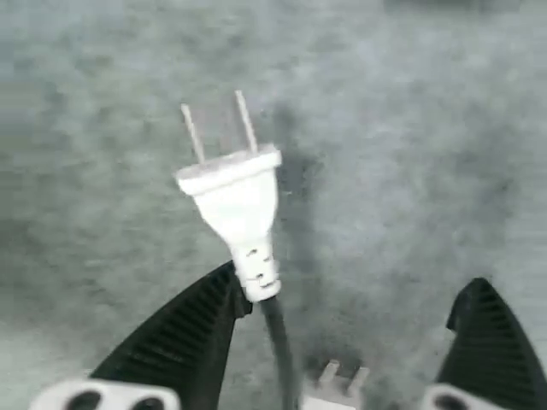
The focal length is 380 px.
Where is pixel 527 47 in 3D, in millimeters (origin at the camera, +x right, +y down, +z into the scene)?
(67, -43, 106)

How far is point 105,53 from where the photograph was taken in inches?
4.29

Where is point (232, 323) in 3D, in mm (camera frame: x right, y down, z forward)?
(-15, 35, 114)

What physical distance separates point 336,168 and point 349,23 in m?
0.042

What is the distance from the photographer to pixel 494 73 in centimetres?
10.9

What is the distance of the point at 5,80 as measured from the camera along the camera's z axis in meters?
0.113

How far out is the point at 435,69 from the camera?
0.358 ft

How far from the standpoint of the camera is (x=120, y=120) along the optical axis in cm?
11.7

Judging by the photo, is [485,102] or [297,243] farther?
[297,243]

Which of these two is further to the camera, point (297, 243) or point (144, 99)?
point (297, 243)

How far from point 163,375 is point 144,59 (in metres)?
0.083

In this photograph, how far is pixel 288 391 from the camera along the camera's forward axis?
0.168 metres

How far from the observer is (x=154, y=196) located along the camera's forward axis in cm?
12.7

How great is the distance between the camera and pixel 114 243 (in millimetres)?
135

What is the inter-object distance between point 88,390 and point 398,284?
109 mm

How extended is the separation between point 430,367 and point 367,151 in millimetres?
103

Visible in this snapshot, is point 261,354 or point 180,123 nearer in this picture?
point 180,123

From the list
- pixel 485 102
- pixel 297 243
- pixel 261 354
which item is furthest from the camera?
pixel 261 354

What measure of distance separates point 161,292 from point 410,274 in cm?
9.3

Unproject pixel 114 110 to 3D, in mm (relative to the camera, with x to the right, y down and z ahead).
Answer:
(-50, -28, 116)

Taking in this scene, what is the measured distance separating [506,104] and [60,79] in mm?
130

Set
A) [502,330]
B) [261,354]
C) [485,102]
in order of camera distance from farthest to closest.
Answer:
[261,354]
[485,102]
[502,330]

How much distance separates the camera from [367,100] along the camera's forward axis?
11.4cm
